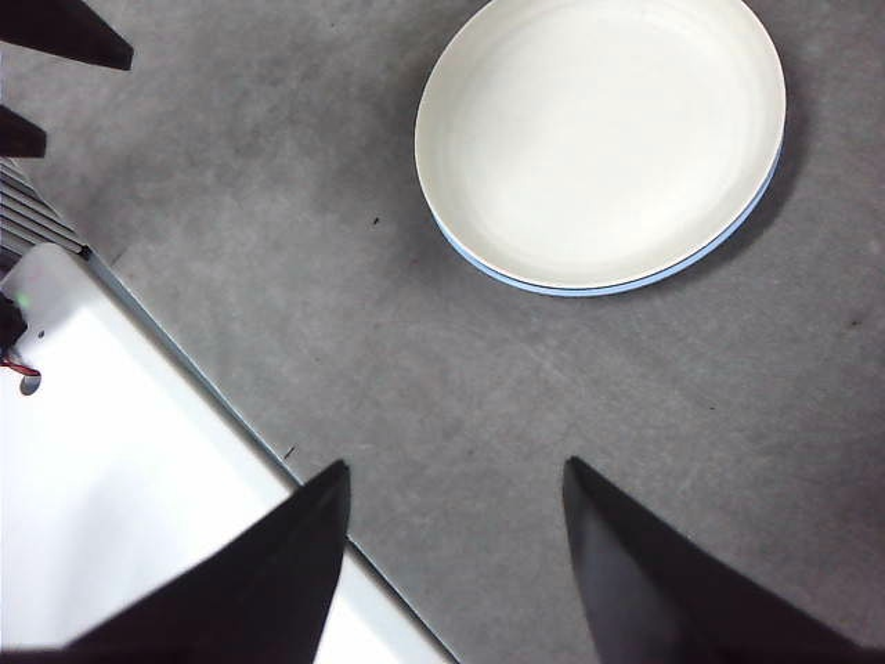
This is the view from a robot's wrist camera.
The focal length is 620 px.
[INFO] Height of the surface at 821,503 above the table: 0mm
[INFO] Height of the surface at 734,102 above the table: 15mm
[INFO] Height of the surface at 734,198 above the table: 20mm
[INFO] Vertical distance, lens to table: 333mm
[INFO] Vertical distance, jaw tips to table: 213mm
